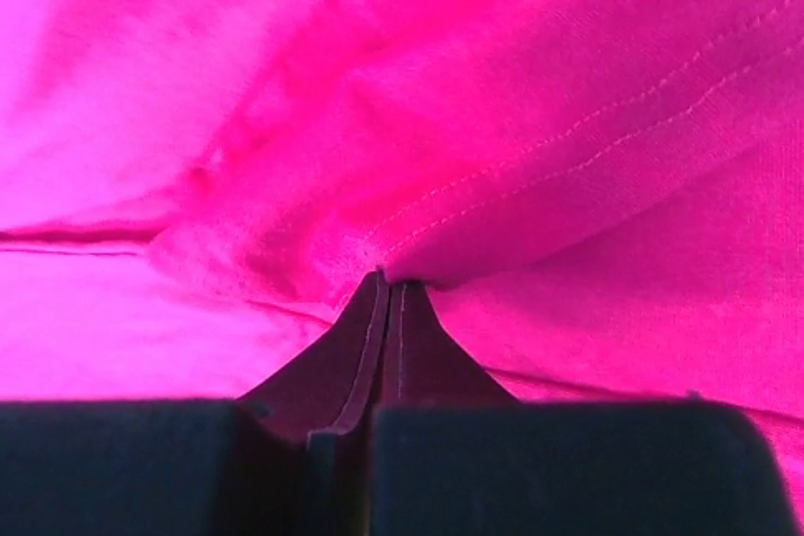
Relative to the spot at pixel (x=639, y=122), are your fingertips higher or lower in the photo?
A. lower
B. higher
A.
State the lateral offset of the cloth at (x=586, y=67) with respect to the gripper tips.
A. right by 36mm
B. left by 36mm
A.
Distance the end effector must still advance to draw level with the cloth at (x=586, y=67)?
13mm
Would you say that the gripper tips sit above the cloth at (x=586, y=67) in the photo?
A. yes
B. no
B.
